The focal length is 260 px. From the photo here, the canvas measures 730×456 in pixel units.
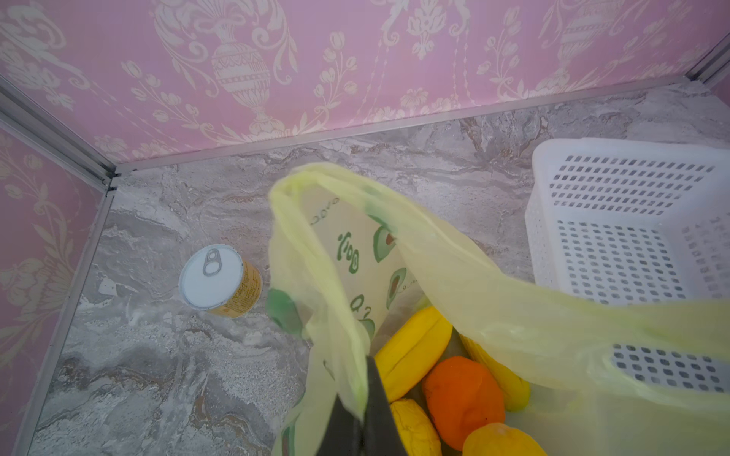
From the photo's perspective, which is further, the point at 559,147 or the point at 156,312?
the point at 156,312

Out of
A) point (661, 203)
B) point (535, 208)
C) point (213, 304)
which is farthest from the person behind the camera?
point (661, 203)

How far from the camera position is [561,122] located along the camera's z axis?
18.40 inches

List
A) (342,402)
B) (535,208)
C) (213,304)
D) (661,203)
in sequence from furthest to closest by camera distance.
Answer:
1. (661,203)
2. (535,208)
3. (213,304)
4. (342,402)

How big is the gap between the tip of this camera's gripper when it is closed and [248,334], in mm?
291

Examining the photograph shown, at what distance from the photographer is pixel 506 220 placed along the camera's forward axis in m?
0.386

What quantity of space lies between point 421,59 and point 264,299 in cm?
42.1

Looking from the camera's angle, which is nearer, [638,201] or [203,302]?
[203,302]

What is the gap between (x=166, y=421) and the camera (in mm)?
294

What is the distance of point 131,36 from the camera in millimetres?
333

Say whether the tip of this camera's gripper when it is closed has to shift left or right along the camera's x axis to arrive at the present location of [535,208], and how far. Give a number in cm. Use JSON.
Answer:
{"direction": "right", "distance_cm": 22.4}

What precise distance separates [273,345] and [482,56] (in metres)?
0.524

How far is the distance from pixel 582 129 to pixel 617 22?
15.5 centimetres

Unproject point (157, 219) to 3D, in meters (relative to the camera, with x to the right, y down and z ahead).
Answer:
(-0.331, -0.006, 0.415)

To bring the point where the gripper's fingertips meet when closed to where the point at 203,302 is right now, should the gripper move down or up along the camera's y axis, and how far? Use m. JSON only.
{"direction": "down", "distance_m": 0.033}

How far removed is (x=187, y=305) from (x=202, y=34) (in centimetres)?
34.2

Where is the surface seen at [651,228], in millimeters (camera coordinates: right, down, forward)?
(419, 6, 371)

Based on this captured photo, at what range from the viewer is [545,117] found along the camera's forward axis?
47.5 cm

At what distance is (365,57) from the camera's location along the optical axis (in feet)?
1.314

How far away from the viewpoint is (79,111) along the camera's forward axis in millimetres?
401

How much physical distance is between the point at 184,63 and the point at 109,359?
0.385 metres

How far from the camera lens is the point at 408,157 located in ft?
1.466

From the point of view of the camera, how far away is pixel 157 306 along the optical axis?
1.157 feet

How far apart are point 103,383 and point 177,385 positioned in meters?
0.094

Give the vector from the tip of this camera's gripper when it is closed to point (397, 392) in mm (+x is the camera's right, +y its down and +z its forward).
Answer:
(37, 110, 167)

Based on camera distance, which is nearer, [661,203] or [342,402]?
[342,402]

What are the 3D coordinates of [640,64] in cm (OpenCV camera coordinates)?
(53.8, -28.7, 49.5)
